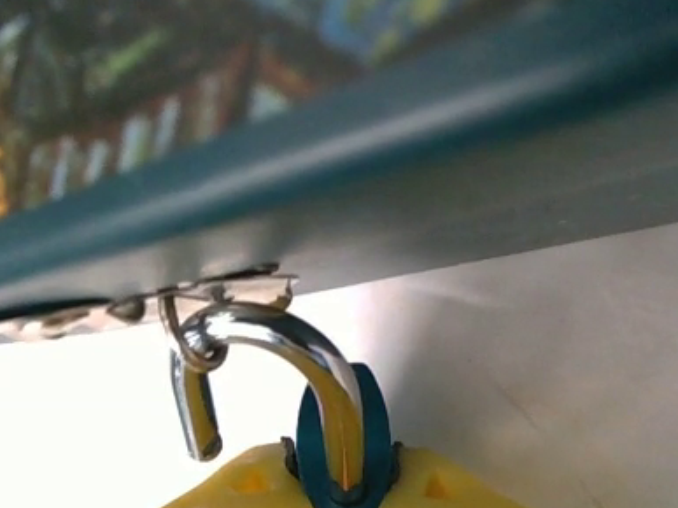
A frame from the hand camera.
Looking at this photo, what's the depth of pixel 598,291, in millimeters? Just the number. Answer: 89
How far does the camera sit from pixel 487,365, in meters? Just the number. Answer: 0.098
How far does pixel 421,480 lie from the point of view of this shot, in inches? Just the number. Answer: 3.2
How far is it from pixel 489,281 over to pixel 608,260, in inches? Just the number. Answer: 0.7
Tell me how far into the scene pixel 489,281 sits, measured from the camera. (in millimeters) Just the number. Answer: 98
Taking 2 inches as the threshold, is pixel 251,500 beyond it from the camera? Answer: yes
